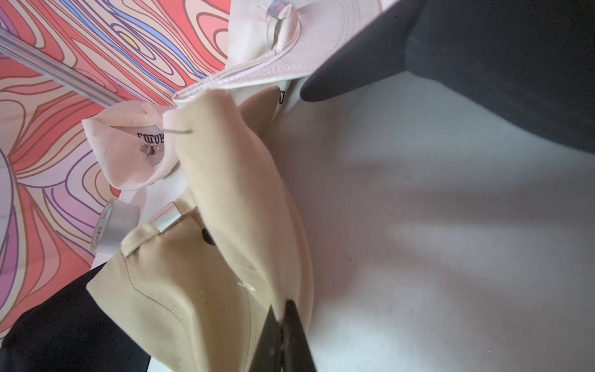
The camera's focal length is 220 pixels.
Input: Straight-line distance, the surface at [195, 335] to the surface at [39, 369]?
Output: 235 mm
Input: Determine the distance from the surface at [437, 172] to the surface at [213, 348].
Output: 169 mm
Input: Please report the distance between the lens and the surface at [195, 335].
Output: 130 mm
Input: distance camera the surface at [437, 172]
Output: 135 mm
Input: What's the distance to the surface at [64, 330] from the camera position?
Output: 231 mm
Input: What is the distance between the camera and the surface at [39, 369]?
Output: 206 mm
Input: Compute the depth of the surface at [213, 348] in camera coordinates.
Output: 132 mm
Input: what depth is the surface at [45, 191] at
Output: 489 mm
